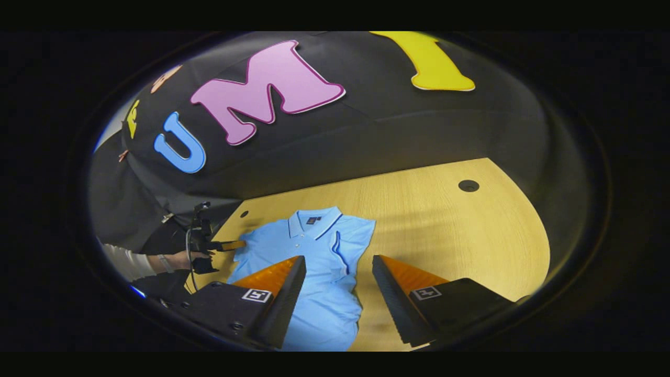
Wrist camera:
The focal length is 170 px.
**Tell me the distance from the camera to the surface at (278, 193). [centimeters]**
72.6 centimetres

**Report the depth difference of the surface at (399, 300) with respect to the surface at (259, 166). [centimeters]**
-47.4 centimetres

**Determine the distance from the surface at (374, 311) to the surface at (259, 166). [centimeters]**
58.3 centimetres

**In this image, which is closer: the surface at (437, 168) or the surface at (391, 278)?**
the surface at (391, 278)

